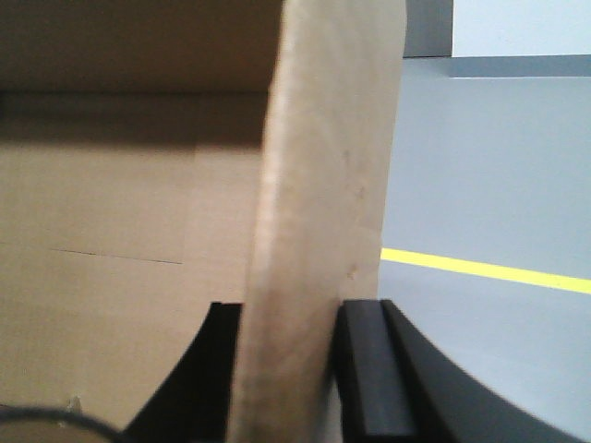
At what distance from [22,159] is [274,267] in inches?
15.34

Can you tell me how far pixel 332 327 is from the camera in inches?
4.12

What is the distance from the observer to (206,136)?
352 millimetres

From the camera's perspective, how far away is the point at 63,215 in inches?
14.60

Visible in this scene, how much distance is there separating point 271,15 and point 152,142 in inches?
6.76

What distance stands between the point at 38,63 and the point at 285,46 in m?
0.304

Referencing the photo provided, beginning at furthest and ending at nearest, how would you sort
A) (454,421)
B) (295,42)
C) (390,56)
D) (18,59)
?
(18,59), (390,56), (295,42), (454,421)

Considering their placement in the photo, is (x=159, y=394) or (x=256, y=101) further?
(x=256, y=101)

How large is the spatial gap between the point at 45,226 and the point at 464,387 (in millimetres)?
374

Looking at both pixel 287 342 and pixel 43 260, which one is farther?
pixel 43 260

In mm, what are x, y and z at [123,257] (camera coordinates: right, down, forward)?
(-132, 42, 355)

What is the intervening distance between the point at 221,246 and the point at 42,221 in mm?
152

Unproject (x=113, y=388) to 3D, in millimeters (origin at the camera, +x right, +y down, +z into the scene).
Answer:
(-133, 134, 338)

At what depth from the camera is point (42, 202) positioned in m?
0.376

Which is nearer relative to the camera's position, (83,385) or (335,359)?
(335,359)

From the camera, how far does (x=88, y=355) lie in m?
0.347

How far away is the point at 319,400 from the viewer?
0.098 m

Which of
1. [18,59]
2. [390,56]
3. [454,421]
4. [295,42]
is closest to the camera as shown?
[454,421]

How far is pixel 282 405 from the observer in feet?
0.262

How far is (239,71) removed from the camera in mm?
302

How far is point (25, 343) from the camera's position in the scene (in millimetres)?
364

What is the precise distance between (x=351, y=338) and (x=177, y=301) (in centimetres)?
26.9

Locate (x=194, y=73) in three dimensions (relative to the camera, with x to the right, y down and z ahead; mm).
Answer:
(-69, -88, 312)
